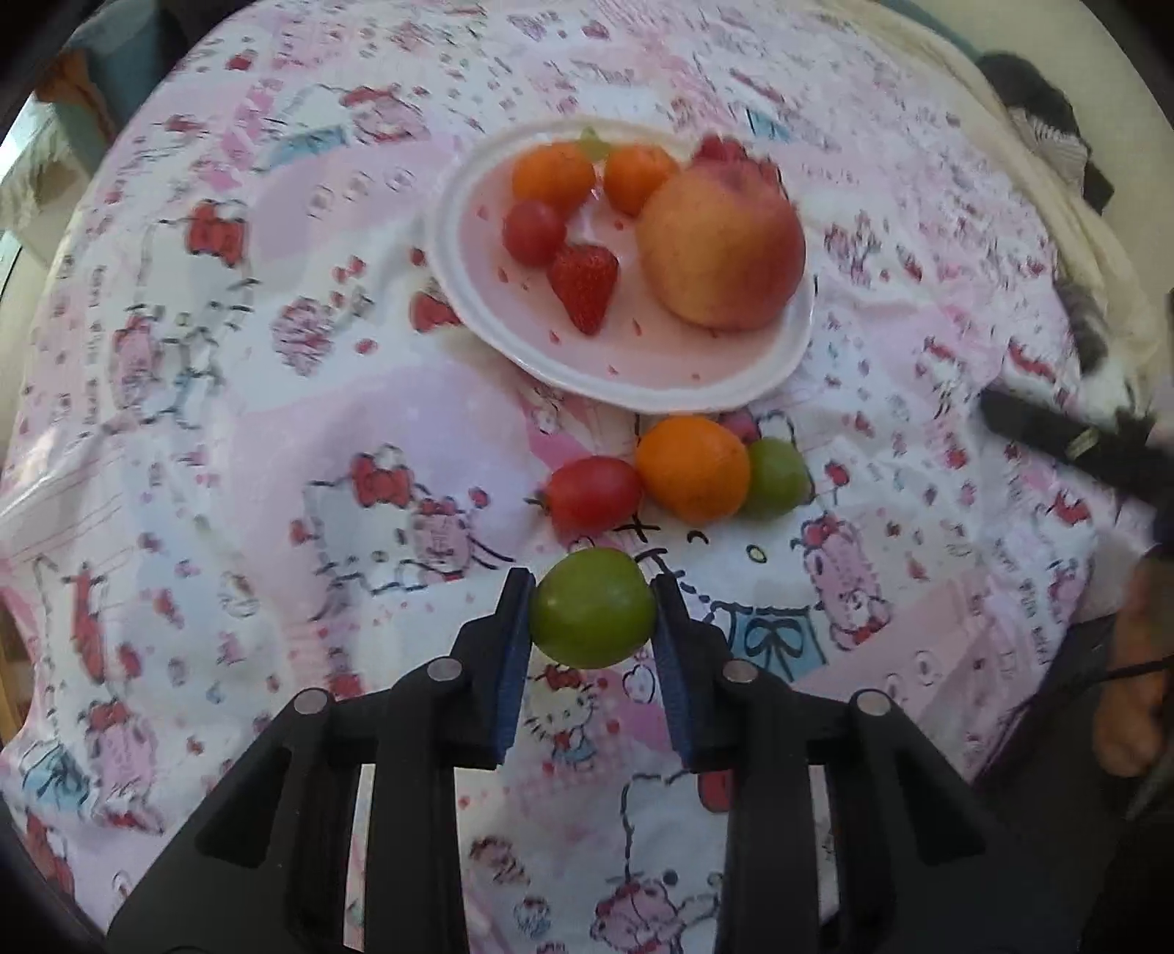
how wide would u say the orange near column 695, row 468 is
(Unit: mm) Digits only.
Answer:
43
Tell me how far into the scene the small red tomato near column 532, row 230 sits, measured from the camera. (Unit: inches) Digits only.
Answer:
7.2
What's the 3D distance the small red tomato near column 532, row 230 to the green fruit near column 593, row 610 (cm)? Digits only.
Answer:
16.6
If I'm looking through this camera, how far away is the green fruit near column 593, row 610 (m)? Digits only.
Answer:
0.101
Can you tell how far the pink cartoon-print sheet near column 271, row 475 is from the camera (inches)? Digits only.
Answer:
5.3
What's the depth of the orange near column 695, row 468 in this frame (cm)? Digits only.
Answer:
15.5
